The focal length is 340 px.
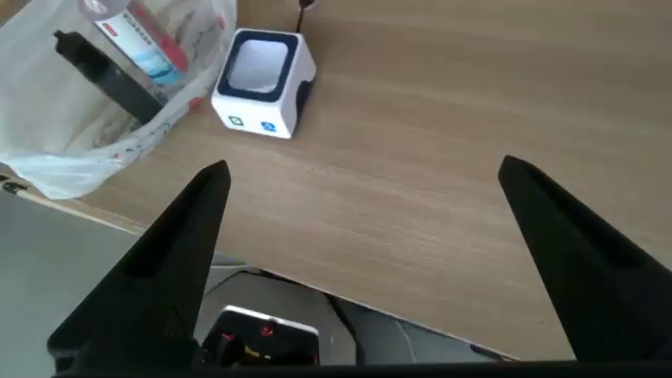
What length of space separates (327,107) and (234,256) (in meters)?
0.213

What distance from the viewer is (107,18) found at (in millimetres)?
379

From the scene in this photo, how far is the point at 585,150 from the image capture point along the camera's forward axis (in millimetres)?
374

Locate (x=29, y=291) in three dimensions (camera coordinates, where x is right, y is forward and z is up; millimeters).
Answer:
(-1065, 1177, -364)

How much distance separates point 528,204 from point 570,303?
0.030m

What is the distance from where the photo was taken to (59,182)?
16.36 inches

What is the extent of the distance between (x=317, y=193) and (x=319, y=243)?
5.8 centimetres

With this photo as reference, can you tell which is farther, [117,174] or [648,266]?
[117,174]

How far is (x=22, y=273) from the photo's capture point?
47.61 inches

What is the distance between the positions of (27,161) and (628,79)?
68.1cm

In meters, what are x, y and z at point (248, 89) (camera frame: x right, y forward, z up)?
(-0.101, 0.394, 0.111)

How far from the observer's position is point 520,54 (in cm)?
43.1

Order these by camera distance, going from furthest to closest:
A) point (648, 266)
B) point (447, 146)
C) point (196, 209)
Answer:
1. point (447, 146)
2. point (196, 209)
3. point (648, 266)

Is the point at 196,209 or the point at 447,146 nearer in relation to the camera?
the point at 196,209

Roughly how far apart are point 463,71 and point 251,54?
0.859 ft

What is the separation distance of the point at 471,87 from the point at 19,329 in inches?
59.85

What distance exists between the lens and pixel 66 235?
4.102 ft

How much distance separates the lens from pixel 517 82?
1.364 feet

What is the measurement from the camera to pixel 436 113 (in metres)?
0.414

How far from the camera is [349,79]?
1.478 feet

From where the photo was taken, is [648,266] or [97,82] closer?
[648,266]

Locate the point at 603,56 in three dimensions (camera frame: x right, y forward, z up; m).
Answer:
(0.322, 0.414, 0.158)

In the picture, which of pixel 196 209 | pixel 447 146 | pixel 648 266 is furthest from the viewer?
pixel 447 146
